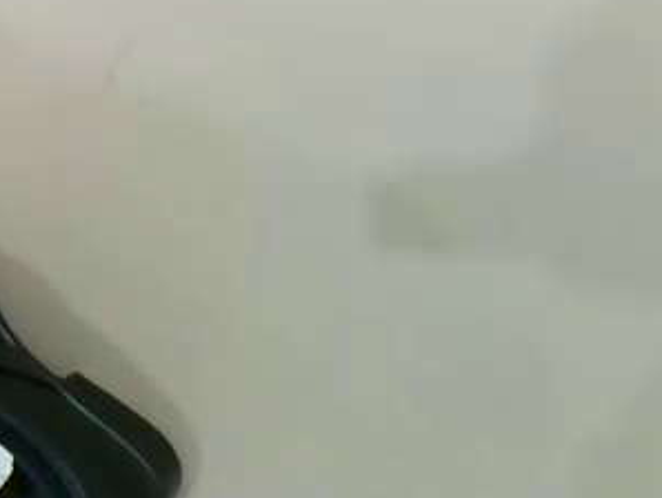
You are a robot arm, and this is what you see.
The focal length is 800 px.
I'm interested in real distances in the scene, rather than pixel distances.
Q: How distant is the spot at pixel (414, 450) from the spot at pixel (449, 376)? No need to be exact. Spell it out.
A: four centimetres
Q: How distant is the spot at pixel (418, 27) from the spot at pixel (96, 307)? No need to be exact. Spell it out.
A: nineteen centimetres
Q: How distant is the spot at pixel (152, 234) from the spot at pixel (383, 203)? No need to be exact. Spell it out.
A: ten centimetres
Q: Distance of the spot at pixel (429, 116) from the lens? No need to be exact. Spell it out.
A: thirty-three centimetres
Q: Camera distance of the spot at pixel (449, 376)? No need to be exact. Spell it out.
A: thirty-five centimetres
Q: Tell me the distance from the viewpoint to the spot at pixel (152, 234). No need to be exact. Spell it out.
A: thirty-six centimetres
